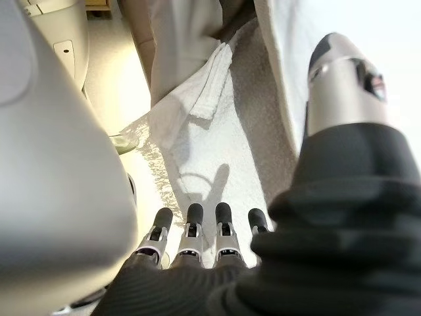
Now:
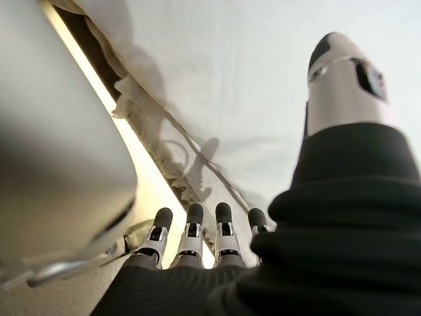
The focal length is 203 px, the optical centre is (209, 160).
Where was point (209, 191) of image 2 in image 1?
hidden
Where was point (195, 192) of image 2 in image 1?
hidden
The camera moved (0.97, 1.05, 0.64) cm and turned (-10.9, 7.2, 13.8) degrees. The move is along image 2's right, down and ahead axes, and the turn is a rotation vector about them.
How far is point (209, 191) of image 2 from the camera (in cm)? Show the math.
In image 1: hidden, so can't triangulate
Depth ~ 31.7 cm
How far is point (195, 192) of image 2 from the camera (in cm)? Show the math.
In image 1: hidden, so can't triangulate
Depth ~ 32.4 cm
